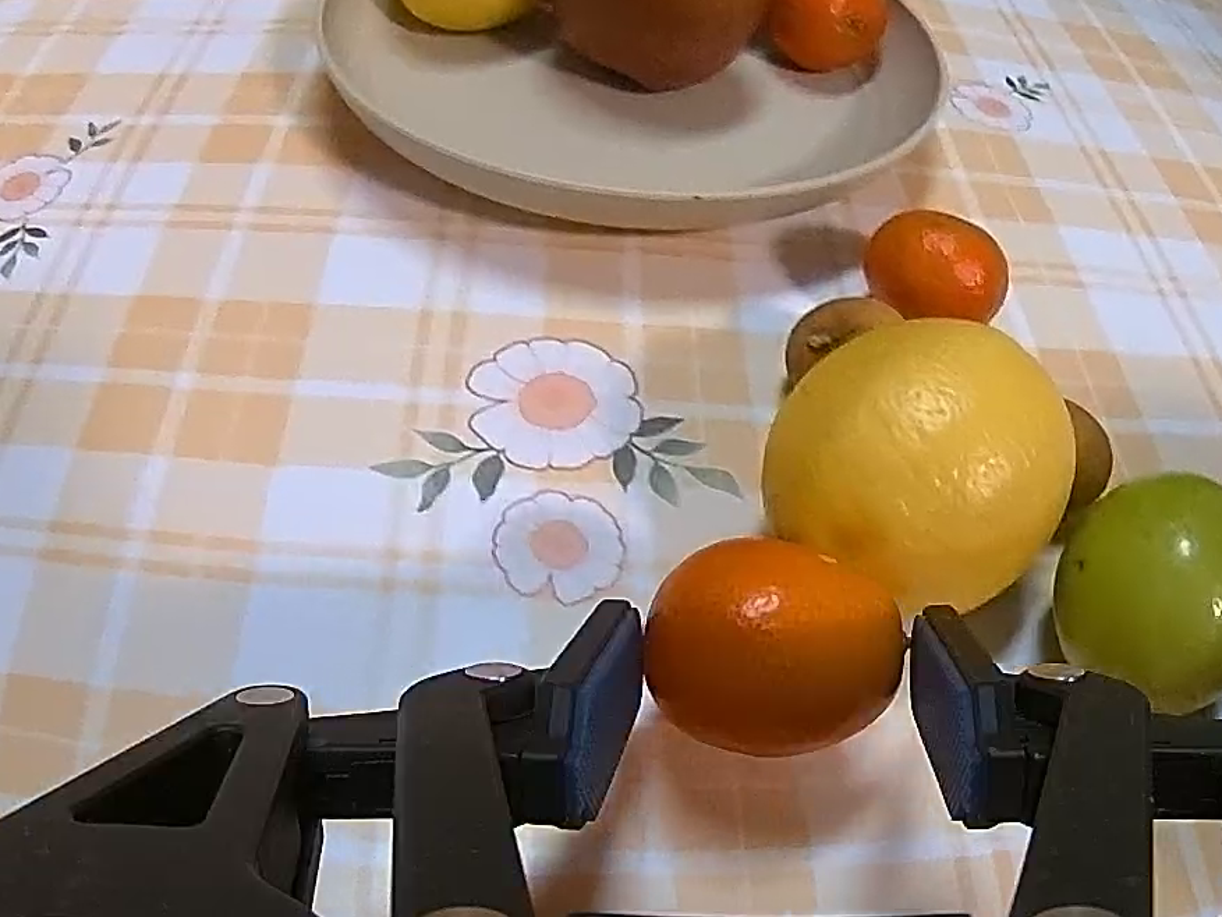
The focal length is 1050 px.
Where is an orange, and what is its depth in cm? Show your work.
Pixel: (775, 644)
Edge pixels: (754, 756), (796, 543)
Span in pixels = sqrt((796 - 754)^2 + (756 - 543)^2) = 217 px
Physical span: about 3.2 cm
Depth = focal length * physical span / span in pixels = 1050 * 3.2 / 217 = 15.5 cm
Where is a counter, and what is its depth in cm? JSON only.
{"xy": [96, 303], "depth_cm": 22.1}
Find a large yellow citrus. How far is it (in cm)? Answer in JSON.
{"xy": [918, 467], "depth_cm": 17.8}
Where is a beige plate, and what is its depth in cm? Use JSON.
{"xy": [640, 135], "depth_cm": 29.9}
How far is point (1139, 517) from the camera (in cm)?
18.6
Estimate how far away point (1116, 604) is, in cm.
18.1
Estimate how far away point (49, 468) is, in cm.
18.8
